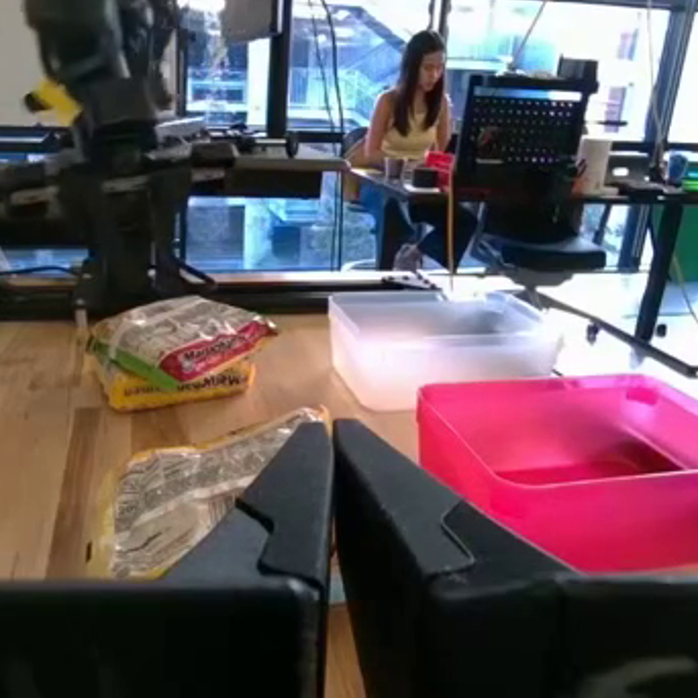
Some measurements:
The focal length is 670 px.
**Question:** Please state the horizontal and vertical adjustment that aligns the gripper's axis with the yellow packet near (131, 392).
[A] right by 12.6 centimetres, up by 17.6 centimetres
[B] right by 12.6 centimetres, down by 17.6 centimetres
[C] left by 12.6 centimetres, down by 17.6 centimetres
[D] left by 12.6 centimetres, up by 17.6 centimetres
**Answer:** [C] left by 12.6 centimetres, down by 17.6 centimetres

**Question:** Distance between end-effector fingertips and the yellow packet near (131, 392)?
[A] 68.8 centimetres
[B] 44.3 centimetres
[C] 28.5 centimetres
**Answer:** [B] 44.3 centimetres

